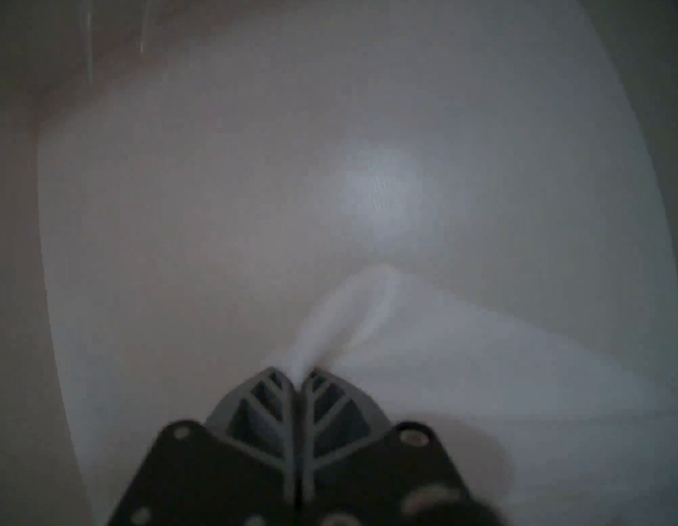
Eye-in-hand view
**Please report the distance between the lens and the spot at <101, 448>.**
0.469 metres

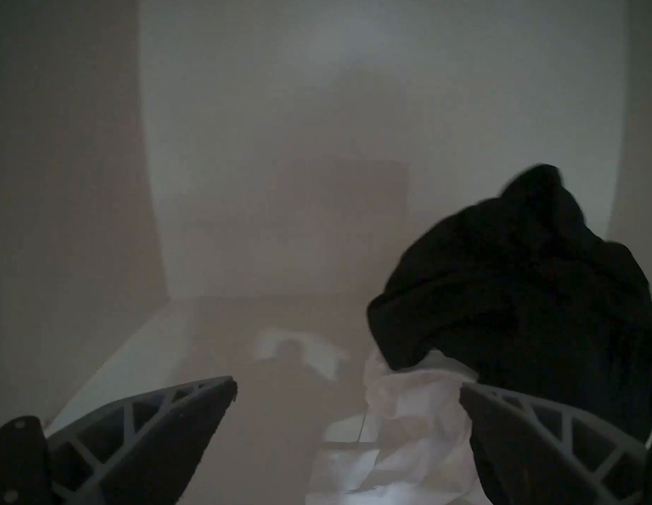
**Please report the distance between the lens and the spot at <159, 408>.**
0.079 metres

